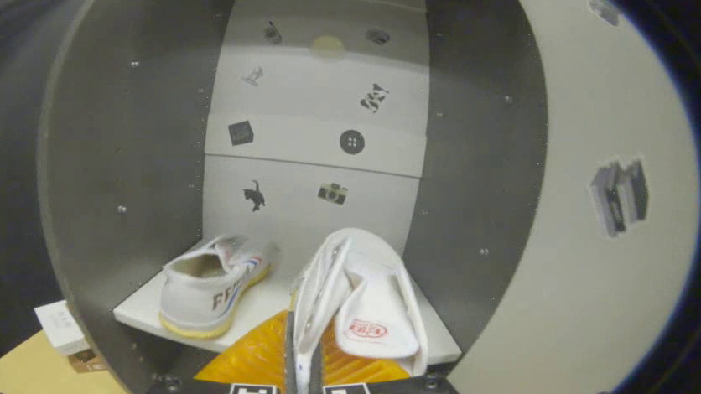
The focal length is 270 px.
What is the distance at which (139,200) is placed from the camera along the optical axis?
0.756ft

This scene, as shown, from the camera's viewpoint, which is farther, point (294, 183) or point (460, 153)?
point (294, 183)

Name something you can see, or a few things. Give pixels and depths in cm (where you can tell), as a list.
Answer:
- open shoe cabinet (129, 151): 20.3 cm
- cabinet door (590, 176)
- small white box (62, 327)
- white canvas shoe (367, 293)

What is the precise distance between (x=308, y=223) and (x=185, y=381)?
0.380 metres

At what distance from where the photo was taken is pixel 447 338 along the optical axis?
24.0 cm

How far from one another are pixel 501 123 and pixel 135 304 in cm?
41.8

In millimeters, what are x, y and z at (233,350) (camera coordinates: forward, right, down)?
(91, -46, 75)

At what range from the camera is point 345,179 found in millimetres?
429

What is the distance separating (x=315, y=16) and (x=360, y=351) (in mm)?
517

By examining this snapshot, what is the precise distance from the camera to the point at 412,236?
1.420 ft

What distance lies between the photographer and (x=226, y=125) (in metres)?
0.388

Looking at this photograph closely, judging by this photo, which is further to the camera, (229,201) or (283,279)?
(229,201)

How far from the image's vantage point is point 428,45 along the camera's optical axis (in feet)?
1.329

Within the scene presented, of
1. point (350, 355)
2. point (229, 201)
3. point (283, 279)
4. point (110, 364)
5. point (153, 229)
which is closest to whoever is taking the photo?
point (350, 355)

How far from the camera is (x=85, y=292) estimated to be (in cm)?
13.8

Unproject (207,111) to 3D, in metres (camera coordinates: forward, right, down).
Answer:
(0.374, -0.218, -0.160)

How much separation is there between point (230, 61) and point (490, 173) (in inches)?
16.53

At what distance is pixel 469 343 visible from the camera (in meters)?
0.206
